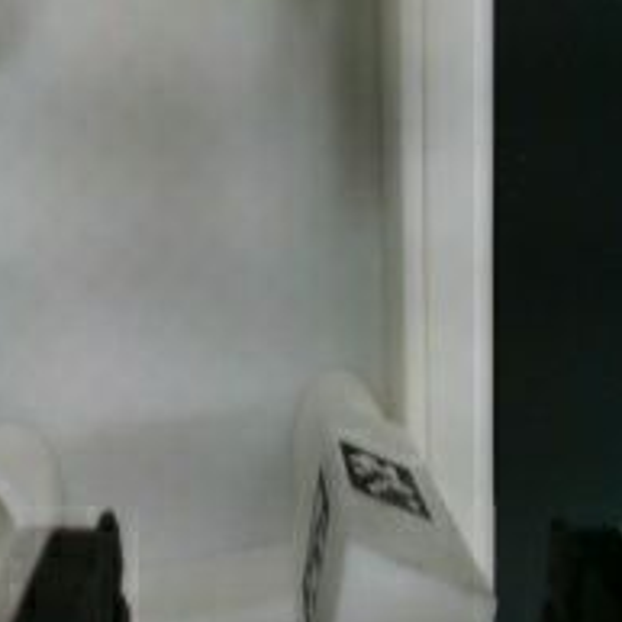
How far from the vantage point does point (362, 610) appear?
100 millimetres

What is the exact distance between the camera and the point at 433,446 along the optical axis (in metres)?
0.16

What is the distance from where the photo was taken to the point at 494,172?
0.595 ft

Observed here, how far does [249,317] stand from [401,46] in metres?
0.07

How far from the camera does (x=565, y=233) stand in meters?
0.19

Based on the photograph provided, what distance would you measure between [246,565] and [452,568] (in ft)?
0.30

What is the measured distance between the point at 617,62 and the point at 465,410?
92mm

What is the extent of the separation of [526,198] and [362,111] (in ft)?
0.20

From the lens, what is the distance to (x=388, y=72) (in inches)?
6.43

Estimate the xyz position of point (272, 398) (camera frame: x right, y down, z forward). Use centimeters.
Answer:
(-1.4, 1.8, 18.2)

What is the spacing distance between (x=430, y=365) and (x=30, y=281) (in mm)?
133

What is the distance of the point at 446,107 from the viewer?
0.15m

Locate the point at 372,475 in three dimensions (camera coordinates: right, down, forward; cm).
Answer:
(1.5, 2.3, 12.7)

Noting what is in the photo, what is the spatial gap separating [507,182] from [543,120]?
0.02 m

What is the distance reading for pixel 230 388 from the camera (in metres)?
0.18

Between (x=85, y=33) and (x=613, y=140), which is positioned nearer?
(x=85, y=33)

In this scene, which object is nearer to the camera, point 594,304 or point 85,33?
point 85,33

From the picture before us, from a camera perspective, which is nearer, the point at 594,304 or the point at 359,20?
the point at 359,20

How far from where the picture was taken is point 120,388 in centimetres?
17.7

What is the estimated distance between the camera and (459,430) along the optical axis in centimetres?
16.3

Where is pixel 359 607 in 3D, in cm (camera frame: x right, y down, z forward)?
(0.9, 3.3, 10.0)
